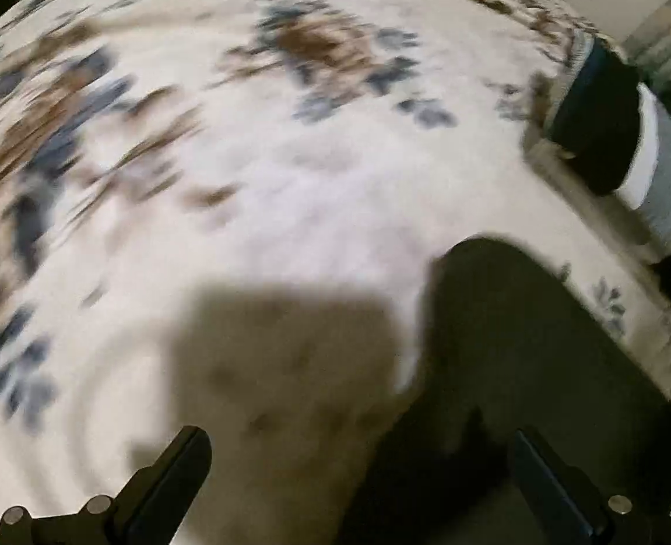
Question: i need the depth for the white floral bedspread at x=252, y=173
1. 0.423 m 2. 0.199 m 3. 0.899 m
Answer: 2. 0.199 m

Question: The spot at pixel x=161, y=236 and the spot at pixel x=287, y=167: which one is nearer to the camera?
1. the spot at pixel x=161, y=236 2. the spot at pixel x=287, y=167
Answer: 1. the spot at pixel x=161, y=236

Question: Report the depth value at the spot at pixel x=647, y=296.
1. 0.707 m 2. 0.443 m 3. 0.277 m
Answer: 3. 0.277 m

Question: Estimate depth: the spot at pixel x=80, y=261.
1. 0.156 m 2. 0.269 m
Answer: 1. 0.156 m

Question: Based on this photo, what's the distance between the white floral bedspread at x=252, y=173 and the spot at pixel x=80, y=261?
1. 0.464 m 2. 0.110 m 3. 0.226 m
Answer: 2. 0.110 m

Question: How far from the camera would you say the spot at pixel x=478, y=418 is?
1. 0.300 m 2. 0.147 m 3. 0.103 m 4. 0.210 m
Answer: 2. 0.147 m

